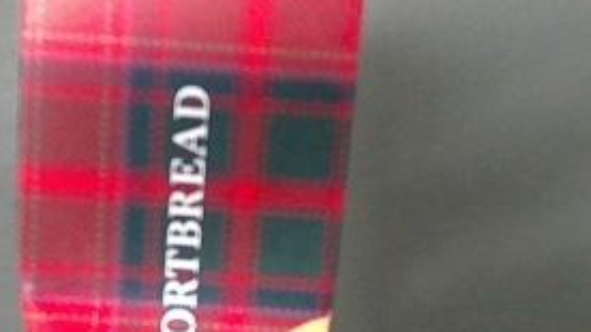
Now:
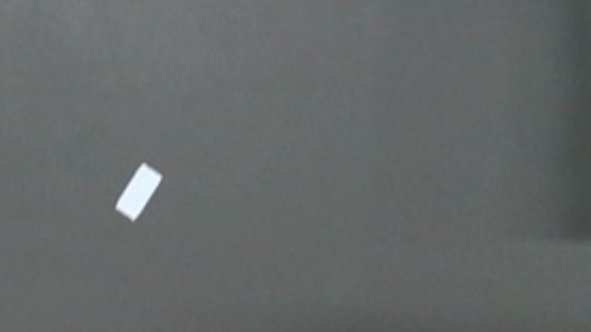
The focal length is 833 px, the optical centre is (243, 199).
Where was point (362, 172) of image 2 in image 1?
out of view
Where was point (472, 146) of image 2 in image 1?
out of view
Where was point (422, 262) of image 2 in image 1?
out of view
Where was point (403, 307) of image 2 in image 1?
out of view
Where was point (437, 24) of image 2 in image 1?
out of view
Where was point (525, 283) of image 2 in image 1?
out of view
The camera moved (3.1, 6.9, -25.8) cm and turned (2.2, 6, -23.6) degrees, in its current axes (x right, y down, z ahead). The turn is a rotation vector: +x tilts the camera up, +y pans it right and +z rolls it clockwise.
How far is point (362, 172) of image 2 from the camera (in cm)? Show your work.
Match in image 1: out of view, so can't triangulate
Estimated depth ~ 58.5 cm
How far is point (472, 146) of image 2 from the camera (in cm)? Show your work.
Match in image 1: out of view, so can't triangulate
Estimated depth ~ 58.2 cm
